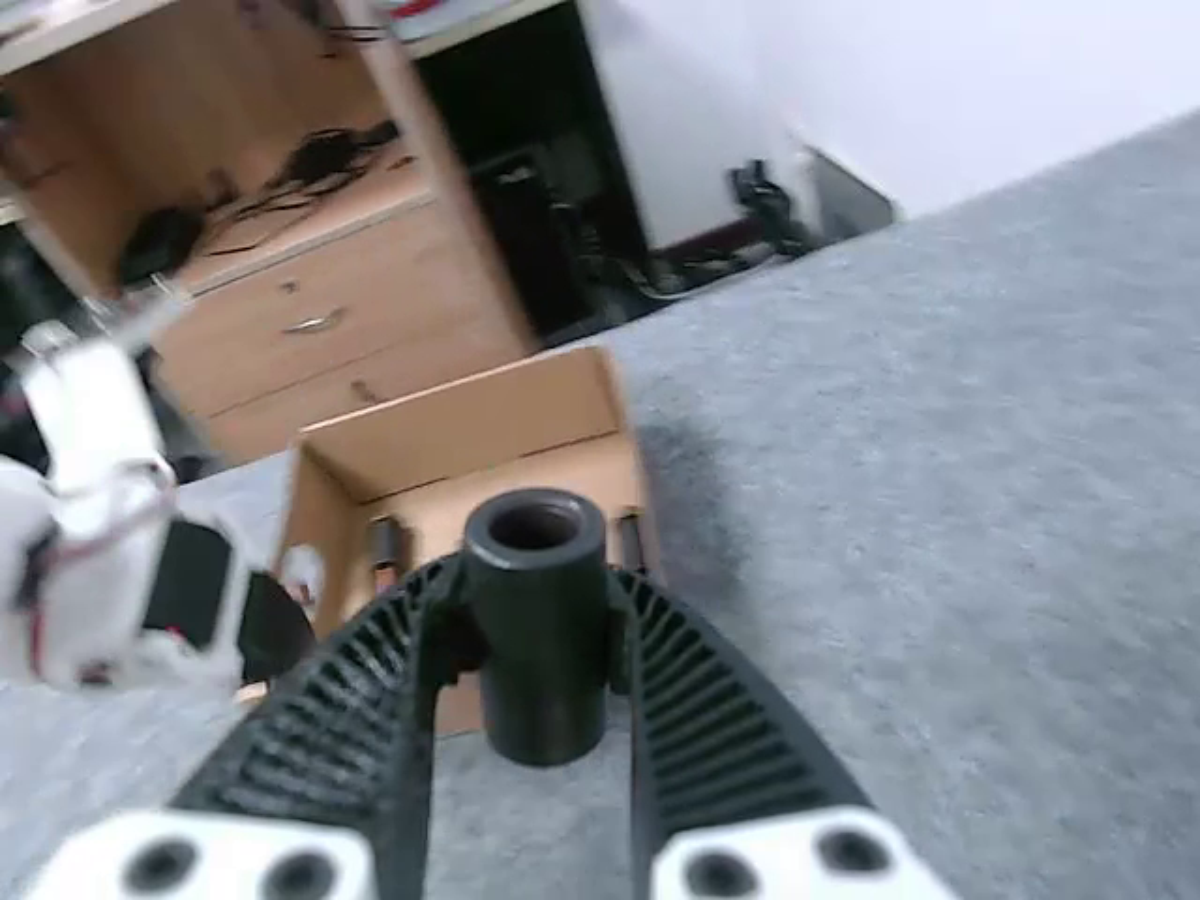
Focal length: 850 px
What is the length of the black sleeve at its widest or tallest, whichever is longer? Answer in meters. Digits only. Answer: 0.043
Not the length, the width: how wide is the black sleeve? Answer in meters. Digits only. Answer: 0.018
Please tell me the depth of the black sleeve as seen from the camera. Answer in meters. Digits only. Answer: 0.114
